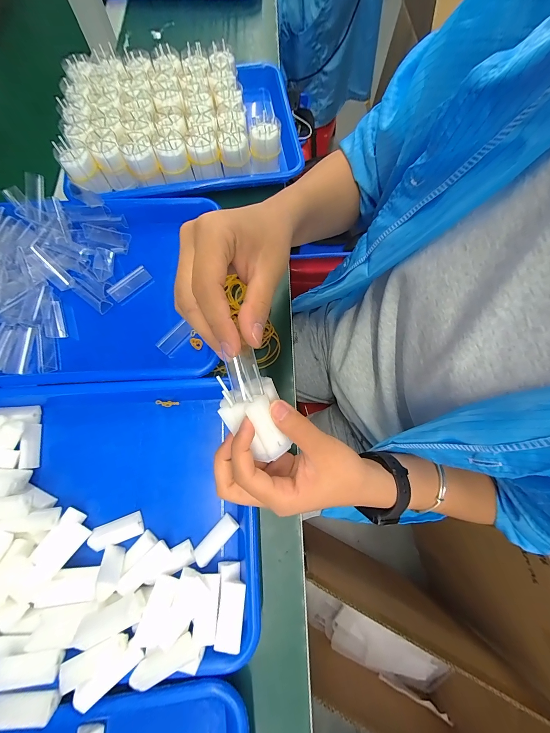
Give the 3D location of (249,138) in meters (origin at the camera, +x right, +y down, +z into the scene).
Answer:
(-0.033, -0.294, 0.361)

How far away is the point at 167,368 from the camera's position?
30.6 cm

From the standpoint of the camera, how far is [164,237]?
1.277 feet

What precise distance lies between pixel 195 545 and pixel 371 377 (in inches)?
11.34

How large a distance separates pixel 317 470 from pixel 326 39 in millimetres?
1391

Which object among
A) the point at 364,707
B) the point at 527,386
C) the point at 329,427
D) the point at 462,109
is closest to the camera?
the point at 462,109

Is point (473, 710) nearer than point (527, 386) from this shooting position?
No

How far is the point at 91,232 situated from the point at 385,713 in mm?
1053

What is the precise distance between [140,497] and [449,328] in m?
0.333

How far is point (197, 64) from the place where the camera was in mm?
399

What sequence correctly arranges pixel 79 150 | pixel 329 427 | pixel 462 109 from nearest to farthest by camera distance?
pixel 462 109, pixel 79 150, pixel 329 427

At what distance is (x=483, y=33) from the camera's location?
0.571 ft

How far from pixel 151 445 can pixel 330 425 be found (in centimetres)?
29.4

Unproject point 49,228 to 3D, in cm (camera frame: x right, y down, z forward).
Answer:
(-28.6, -17.5, 35.4)

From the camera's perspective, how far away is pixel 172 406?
0.314 metres

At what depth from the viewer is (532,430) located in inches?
6.75

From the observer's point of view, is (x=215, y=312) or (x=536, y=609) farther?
(x=536, y=609)

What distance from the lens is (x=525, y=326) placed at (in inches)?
7.43

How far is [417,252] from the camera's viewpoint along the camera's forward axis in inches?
9.86

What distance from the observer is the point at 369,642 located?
2.229ft

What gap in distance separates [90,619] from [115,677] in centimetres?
4.6

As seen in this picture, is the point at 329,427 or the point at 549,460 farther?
the point at 329,427

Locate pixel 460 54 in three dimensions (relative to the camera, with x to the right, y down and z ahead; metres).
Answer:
(0.123, -0.207, 0.186)
